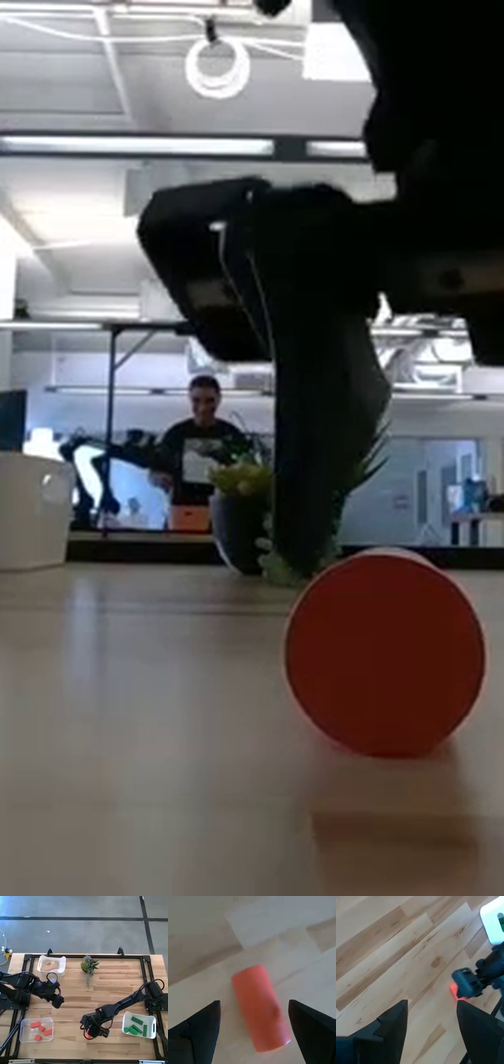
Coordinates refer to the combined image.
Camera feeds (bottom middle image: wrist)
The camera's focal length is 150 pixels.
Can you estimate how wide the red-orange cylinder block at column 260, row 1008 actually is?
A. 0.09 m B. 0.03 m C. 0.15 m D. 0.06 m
B
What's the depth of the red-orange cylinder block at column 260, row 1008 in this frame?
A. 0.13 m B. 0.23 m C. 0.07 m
A
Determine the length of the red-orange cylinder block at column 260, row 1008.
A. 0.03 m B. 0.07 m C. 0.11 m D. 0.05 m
B
